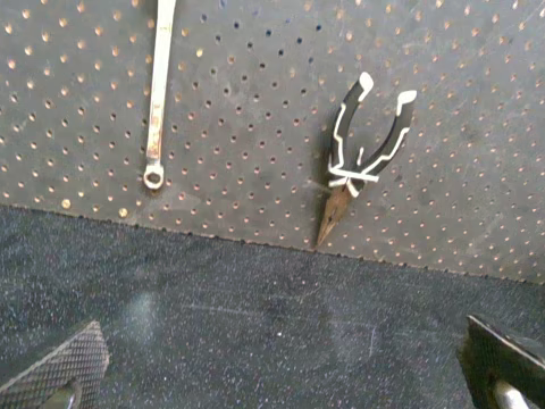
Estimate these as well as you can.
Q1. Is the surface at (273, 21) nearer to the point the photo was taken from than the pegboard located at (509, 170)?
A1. Yes

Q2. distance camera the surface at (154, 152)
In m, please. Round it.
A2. 0.33

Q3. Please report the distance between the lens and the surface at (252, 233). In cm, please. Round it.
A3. 38

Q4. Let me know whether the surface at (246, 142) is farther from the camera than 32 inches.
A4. No

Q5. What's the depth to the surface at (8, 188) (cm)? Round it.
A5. 34

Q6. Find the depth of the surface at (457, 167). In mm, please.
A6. 356

